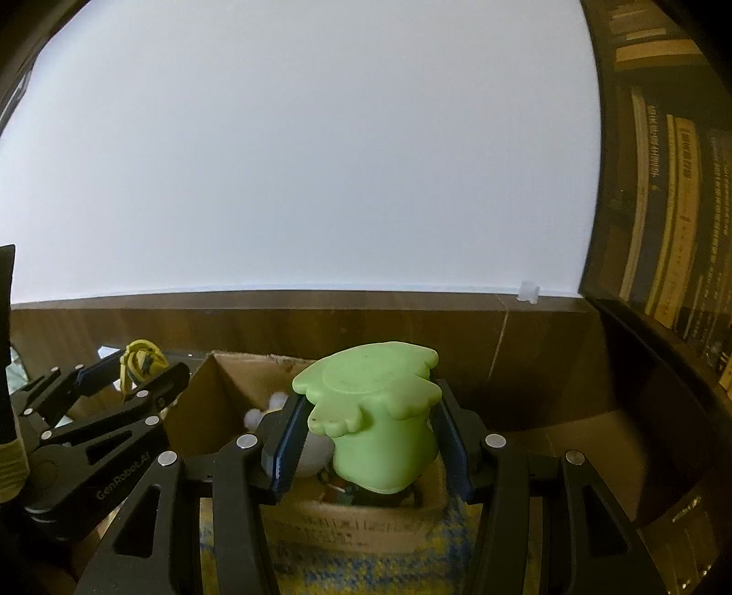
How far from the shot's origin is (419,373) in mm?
99

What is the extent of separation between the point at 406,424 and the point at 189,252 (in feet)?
1.052

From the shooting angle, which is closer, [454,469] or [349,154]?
[454,469]

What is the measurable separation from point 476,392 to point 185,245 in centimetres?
39.7

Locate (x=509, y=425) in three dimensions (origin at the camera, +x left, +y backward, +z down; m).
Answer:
(-0.207, -0.358, 0.165)

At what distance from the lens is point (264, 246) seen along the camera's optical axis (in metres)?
0.284

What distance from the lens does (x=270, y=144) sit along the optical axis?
0.762 ft

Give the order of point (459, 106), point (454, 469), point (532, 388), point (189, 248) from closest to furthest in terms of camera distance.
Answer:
1. point (454, 469)
2. point (459, 106)
3. point (189, 248)
4. point (532, 388)

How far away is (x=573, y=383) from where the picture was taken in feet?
1.056

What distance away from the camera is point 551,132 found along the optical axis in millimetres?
216

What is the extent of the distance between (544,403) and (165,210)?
1.855 ft

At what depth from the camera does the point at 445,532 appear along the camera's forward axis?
23.2 centimetres

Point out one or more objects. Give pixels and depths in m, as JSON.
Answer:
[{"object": "green cup", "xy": [381, 421], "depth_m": 0.085}]

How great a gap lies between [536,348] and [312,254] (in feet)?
0.914

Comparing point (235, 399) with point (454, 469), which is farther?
point (235, 399)

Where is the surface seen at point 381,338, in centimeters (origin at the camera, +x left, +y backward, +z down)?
(-1.2, -28.4, 2.4)

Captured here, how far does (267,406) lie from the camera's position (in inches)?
11.98

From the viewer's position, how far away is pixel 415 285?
0.305 m
